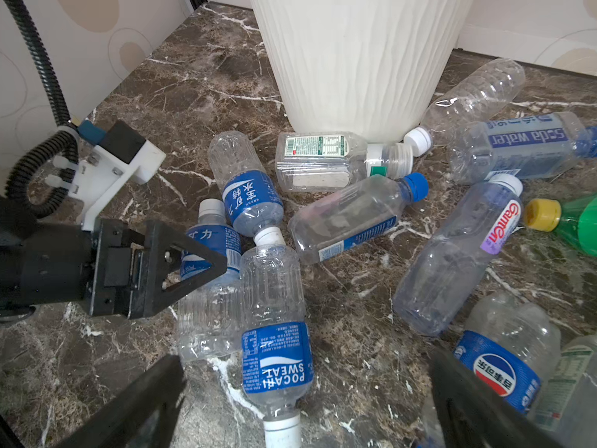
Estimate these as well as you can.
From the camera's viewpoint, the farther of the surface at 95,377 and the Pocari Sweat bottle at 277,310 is the surface at 95,377.
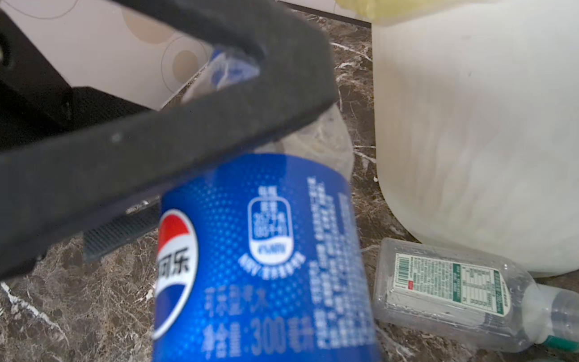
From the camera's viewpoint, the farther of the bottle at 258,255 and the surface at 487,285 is the surface at 487,285.
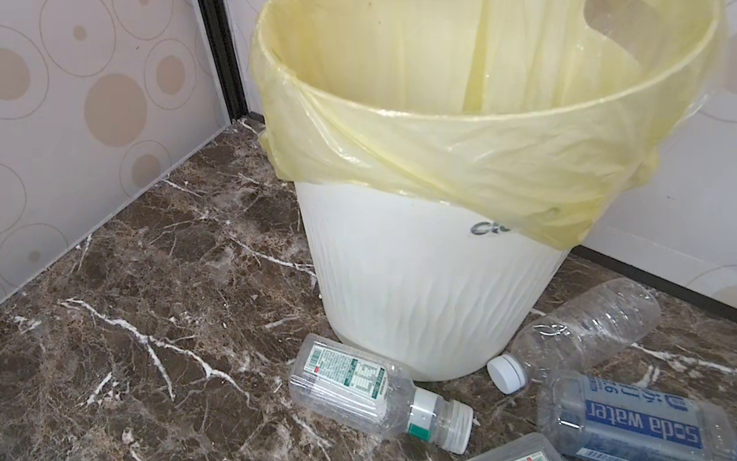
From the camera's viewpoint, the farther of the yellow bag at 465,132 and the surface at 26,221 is the surface at 26,221.
